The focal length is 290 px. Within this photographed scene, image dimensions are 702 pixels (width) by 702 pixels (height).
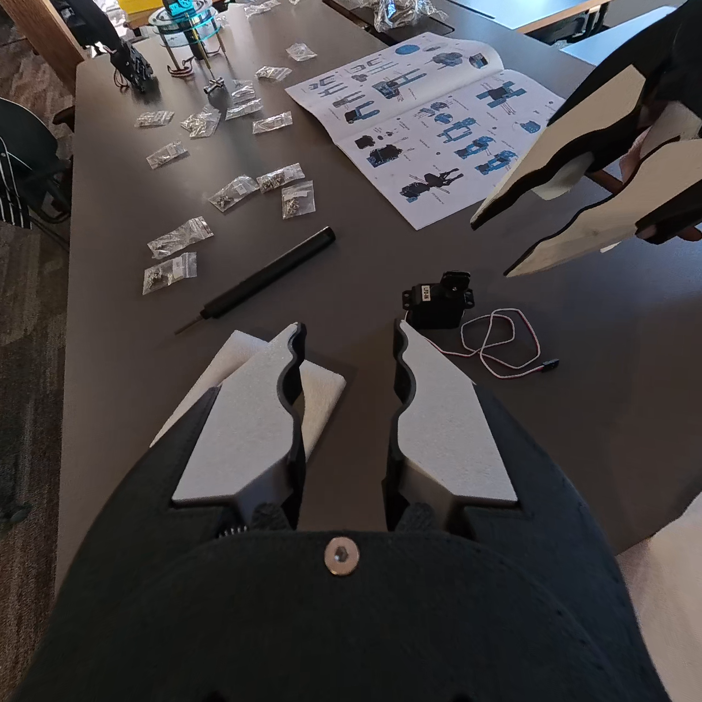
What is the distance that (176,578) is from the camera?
48 mm

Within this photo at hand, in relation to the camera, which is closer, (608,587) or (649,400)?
(608,587)

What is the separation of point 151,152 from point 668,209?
2.043ft

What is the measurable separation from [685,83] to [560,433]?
0.201 m

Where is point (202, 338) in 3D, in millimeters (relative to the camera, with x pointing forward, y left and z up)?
(289, 146, 12)

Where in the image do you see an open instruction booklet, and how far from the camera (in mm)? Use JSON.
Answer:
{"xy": [425, 121], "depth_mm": 402}

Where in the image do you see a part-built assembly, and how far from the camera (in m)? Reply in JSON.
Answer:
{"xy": [190, 34], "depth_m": 0.535}

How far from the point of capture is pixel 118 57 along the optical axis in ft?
1.846

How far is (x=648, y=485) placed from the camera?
189 mm

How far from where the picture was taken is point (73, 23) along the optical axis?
8.686 ft

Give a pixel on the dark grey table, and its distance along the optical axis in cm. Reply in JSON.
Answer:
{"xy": [380, 258], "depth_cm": 30.5}

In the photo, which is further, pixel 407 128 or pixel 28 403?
pixel 28 403

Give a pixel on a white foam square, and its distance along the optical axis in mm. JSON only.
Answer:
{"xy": [323, 395], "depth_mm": 231}

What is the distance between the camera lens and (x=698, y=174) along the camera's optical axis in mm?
139

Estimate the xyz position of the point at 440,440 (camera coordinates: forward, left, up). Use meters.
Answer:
(0.075, -0.023, -0.023)

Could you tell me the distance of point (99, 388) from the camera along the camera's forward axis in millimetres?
278

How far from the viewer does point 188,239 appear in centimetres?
35.6

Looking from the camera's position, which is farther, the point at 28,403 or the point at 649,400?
the point at 28,403

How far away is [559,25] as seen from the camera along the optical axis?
1.558m

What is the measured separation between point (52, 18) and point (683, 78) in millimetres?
4210

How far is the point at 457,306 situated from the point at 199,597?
0.740 feet

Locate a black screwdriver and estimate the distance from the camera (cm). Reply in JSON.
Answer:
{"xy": [265, 277], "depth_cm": 29.8}

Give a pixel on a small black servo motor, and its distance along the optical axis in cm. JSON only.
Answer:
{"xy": [437, 304], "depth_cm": 23.0}
